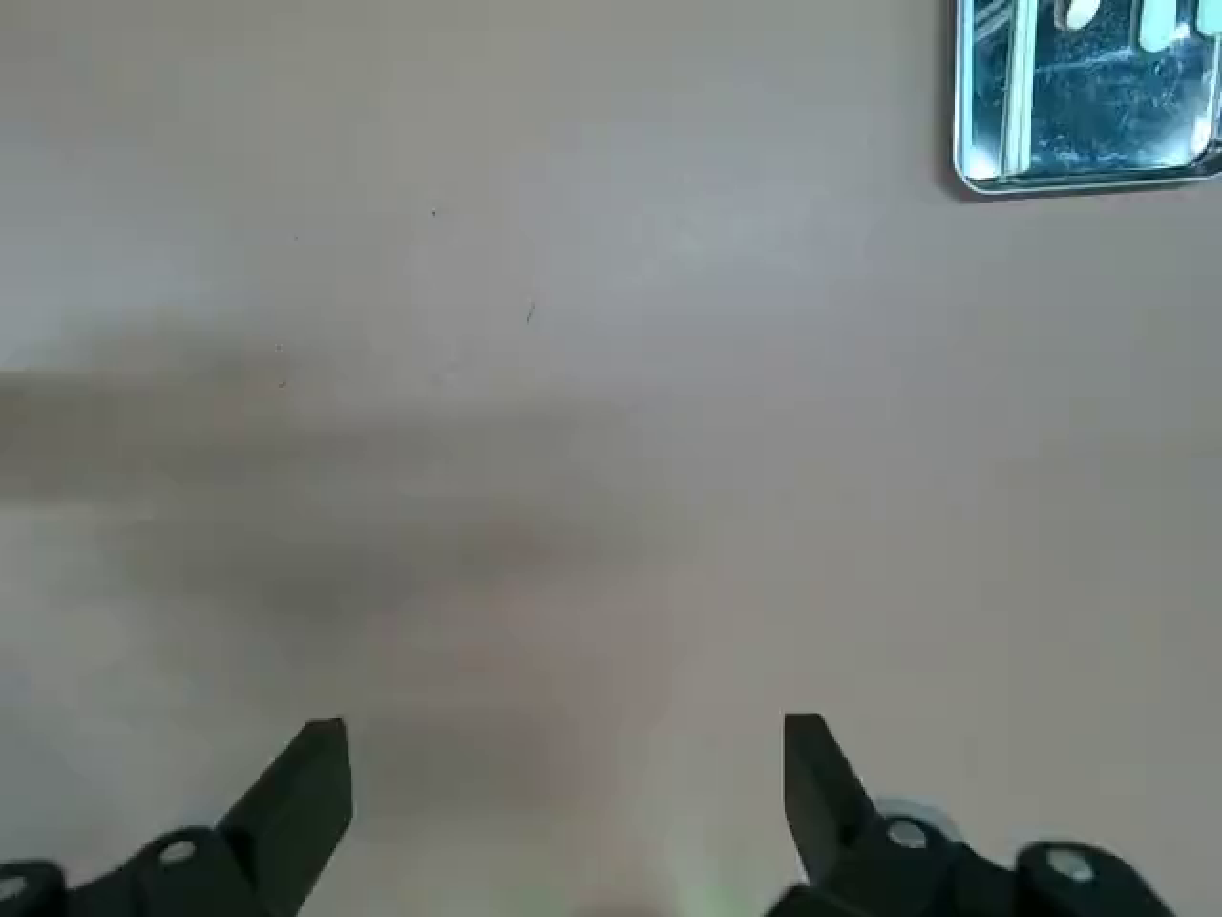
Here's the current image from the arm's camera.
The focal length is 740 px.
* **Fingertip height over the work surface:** 41.7 cm.
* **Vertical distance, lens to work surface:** 55.9 cm.
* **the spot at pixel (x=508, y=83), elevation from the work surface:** 0.0 cm.
